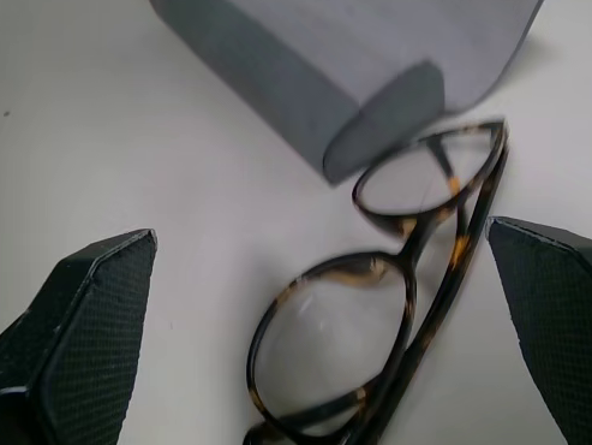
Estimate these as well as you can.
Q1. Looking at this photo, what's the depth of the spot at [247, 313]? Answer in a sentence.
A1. Along the camera's viewing axis, the spot at [247, 313] is 15 centimetres out.

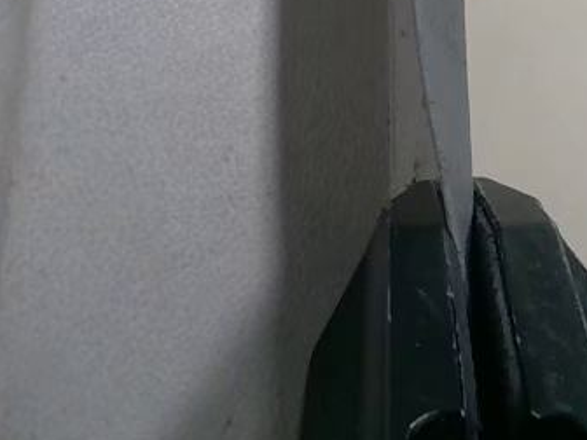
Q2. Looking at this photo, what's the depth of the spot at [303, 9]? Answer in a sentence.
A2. Along the camera's viewing axis, the spot at [303, 9] is 12 centimetres out.

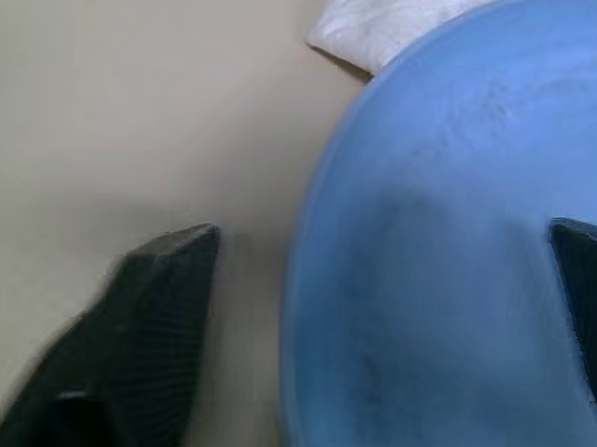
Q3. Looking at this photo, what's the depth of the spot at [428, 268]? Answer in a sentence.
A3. Along the camera's viewing axis, the spot at [428, 268] is 11 centimetres out.

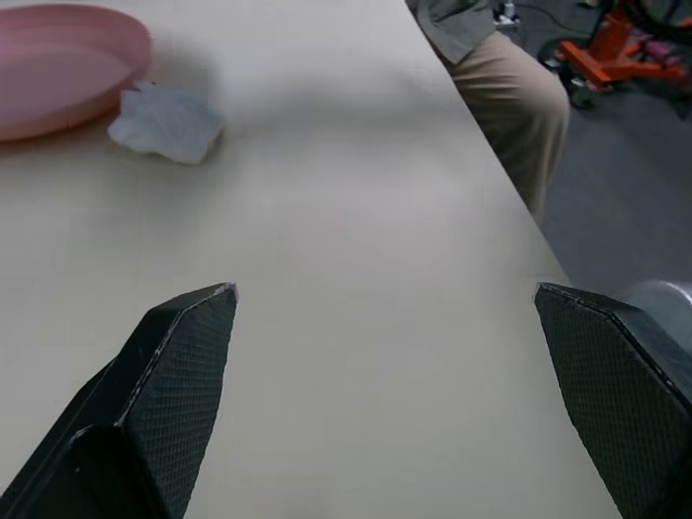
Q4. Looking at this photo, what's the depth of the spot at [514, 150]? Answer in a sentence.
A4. Along the camera's viewing axis, the spot at [514, 150] is 91 centimetres out.

